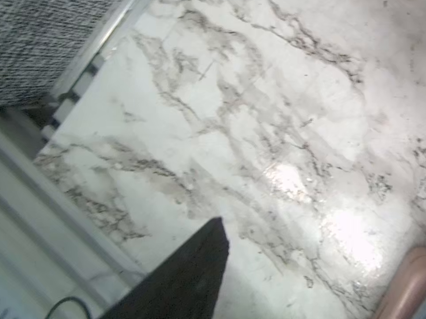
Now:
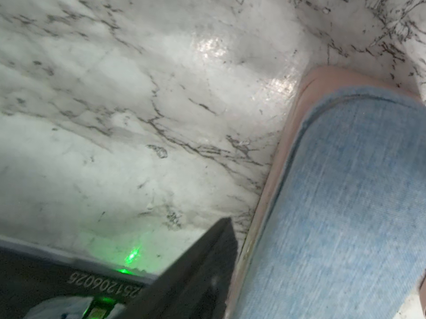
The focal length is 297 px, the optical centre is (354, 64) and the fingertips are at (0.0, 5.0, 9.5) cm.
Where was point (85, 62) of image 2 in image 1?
[292, 216]
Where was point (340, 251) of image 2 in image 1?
out of view
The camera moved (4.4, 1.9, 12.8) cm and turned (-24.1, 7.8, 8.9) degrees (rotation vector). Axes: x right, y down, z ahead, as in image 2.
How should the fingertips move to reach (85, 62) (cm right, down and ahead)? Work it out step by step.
Same point in image 1: (292, 216)
Lens distortion: small
With the camera's turn undone = (292, 216) rotated by (24.1, -7.8, -8.9) degrees = (271, 92)
Shift in x = 271 − 85 = 186 px
Pixels from centre = 271 − 354 = -83 px
Depth = (focal length × move right − pixels from centre × move ahead) ÷ shift = (297 × 4.4 − (-83) × 12.8) ÷ 186 = (1306.8 − (-1062.4)) ÷ 186 = 2369.2 ÷ 186 = 12.7 cm
Right of the camera = (x − centre x) × depth ÷ focal length = (85 − 354) × 12.7 ÷ 297 = -11.5 cm
Down from the camera = (y − centre y) × depth ÷ focal length = (62 − 64) × 12.7 ÷ 297 = -0.1 cm
Offset = (right, down, depth) − fingertips = (-11.5, -0.1, 12.7) − (0.0, 5.0, 9.5) = (-11.5, -5.1, 3.2) cm
Would closing now pinch that exact spot? no
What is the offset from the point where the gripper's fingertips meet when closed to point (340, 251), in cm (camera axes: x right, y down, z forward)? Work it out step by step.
Same point in image 1: out of view, so can't triangulate
Depth by eye ≈ 9.6 cm
Right of the camera ≈ -0.4 cm
Down from the camera ≈ 5.7 cm
Offset = (right, down, depth) − fingertips = (-0.4, 5.7, 9.6) − (0.0, 5.0, 9.5) = (-0.4, 0.7, 0.1) cm
Would closing now pinch that exact spot? yes
